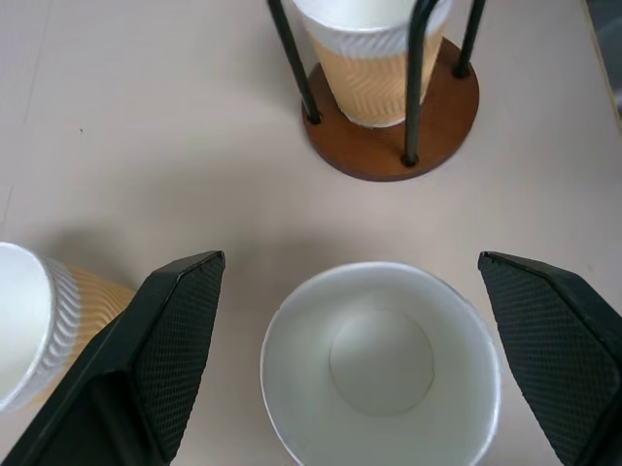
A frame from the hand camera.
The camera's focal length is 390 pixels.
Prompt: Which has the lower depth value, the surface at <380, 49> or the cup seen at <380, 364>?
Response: The surface at <380, 49>.

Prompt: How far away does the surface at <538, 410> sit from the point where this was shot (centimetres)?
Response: 7.8 centimetres.

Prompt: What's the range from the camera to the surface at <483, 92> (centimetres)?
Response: 23.4 centimetres.

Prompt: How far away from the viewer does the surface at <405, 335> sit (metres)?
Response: 0.205 metres.

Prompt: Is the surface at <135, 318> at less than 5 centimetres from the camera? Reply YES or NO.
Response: NO.

